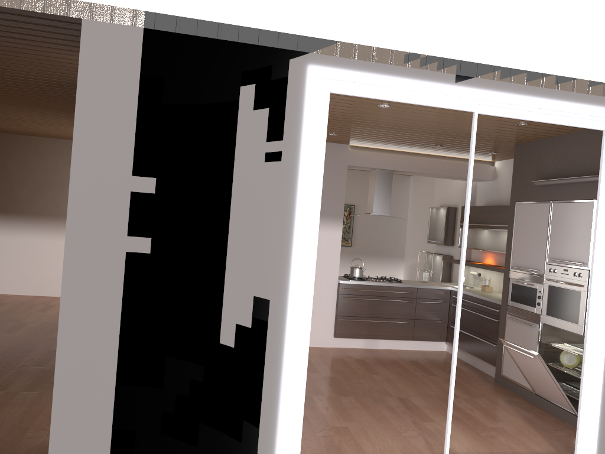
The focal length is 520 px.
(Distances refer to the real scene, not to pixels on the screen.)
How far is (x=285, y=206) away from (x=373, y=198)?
399 cm

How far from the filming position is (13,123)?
24.8 ft

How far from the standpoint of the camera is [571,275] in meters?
4.88

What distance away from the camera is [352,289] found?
689 centimetres

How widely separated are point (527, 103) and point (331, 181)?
350 centimetres

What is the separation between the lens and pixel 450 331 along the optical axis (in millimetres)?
7122

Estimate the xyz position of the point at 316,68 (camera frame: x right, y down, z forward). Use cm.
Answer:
(9, -100, 331)

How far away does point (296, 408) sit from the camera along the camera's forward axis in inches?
133

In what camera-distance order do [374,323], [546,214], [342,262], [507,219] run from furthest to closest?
[342,262]
[374,323]
[507,219]
[546,214]

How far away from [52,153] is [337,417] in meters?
6.99

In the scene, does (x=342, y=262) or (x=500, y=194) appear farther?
(x=342, y=262)

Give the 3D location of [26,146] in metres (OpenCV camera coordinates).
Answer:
(-4.66, -1.36, 8.85)

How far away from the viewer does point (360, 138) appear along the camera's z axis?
6.33 meters

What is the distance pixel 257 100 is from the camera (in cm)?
324

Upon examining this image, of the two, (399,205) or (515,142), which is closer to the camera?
(515,142)

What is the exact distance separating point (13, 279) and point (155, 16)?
7339 millimetres

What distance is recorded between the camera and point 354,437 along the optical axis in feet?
13.3

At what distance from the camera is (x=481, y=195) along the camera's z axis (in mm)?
7668

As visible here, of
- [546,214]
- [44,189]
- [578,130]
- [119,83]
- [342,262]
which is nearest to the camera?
[119,83]

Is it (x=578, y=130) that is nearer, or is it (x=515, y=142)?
(x=578, y=130)

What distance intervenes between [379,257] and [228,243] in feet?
23.7

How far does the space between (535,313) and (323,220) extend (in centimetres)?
278

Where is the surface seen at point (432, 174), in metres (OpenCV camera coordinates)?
(1.78, -0.73, 7.19)
